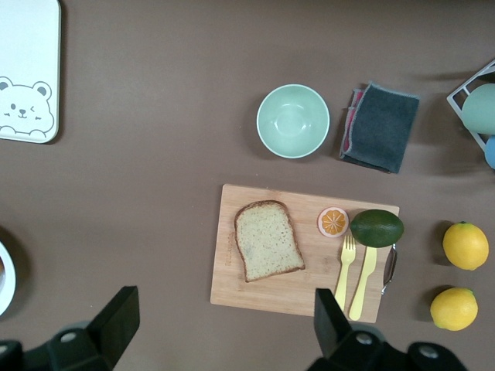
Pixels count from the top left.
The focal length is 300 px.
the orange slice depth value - 556 millimeters
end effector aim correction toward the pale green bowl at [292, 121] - 93 millimeters right; 133 millimeters up
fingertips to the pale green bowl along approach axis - 393 millimeters
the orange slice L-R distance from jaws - 170 millimeters right
